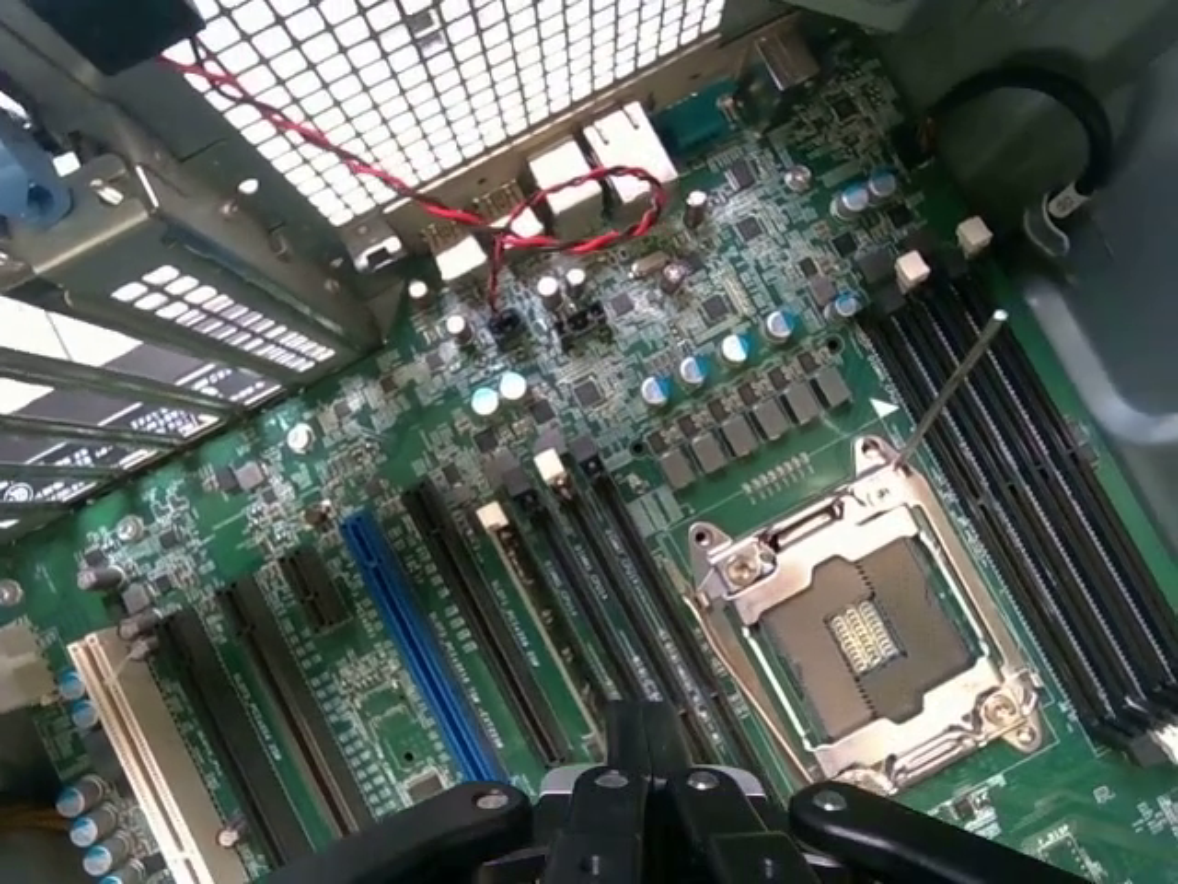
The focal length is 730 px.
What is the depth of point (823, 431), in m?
0.217
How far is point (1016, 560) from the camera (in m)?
0.208
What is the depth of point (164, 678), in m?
0.215
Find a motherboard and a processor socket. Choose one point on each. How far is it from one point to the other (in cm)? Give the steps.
Motherboard: pixel (623, 483), depth ≈ 21.7 cm
Processor socket: pixel (856, 627), depth ≈ 21.2 cm
Difference in the image plane ≈ 8.0 cm
Depth difference = 21.7 - 21.2 = 0.5 cm
Distance = sqrt(difference in the image plane^2 + depth difference^2) = sqrt(8.0^2 + 0.5^2) = 8.0 cm
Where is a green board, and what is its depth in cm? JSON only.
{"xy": [394, 422], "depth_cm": 22.0}
